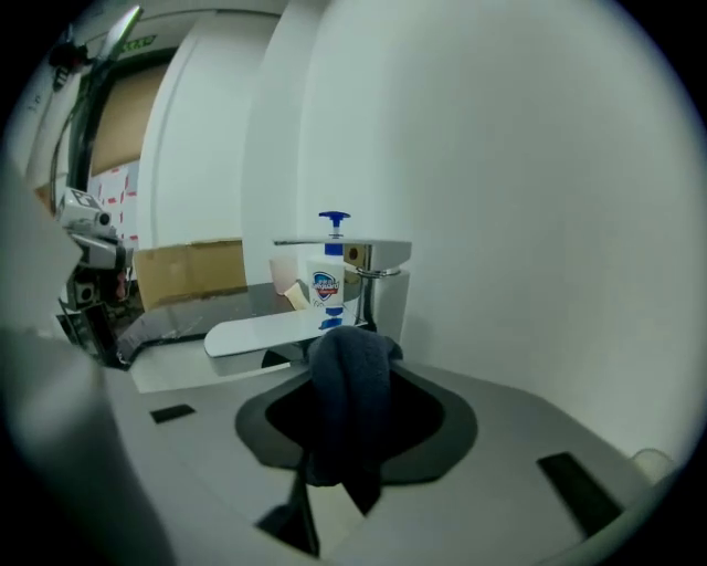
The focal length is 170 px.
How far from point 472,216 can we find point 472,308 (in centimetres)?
8.6

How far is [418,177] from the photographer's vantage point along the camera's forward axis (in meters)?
0.168

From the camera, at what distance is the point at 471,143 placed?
0.358 ft

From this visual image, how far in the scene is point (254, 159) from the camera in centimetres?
46.6

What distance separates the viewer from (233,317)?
0.317m

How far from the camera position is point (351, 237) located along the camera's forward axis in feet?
0.980

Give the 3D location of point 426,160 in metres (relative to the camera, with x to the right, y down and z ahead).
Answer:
(0.079, -0.130, 0.153)

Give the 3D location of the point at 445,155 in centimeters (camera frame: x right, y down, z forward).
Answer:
(9.1, -12.5, 13.4)

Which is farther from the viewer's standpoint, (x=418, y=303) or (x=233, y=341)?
(x=418, y=303)

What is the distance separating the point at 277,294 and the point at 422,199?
0.446 metres

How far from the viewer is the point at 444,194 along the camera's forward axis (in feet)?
0.479

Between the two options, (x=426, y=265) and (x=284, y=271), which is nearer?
(x=426, y=265)

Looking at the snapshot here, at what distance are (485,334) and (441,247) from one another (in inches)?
3.76

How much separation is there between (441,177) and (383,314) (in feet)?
0.485

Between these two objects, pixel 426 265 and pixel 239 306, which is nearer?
pixel 426 265

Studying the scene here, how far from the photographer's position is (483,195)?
0.114 metres

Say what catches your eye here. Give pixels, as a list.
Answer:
- dark cloth (351, 381)

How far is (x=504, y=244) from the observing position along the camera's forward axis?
107 millimetres
